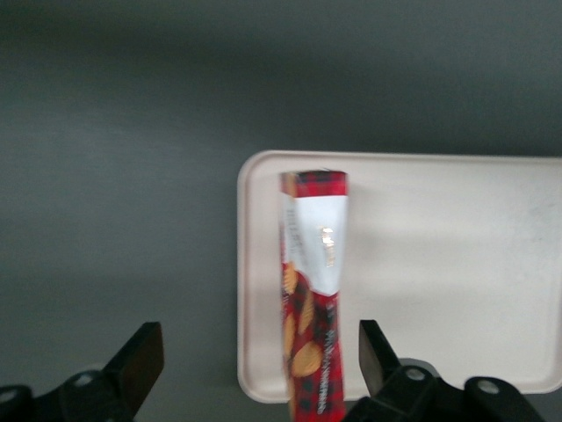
| camera range to the spot at 49,195 | 33.1 cm |
| the spot at 280,398 depth estimate | 36.8 cm |
| the spot at 132,310 depth value | 34.8 cm |
| true distance the spot at 238,265 to the spot at 330,396 | 15.0 cm |
| the spot at 354,222 vs the spot at 286,235 nearer camera | the spot at 286,235 |
| depth to the spot at 330,396 | 26.3 cm |
| the spot at 238,265 depth from viewpoint | 35.1 cm |
| Distance (the spot at 286,235, the spot at 49,195) | 23.8 cm |
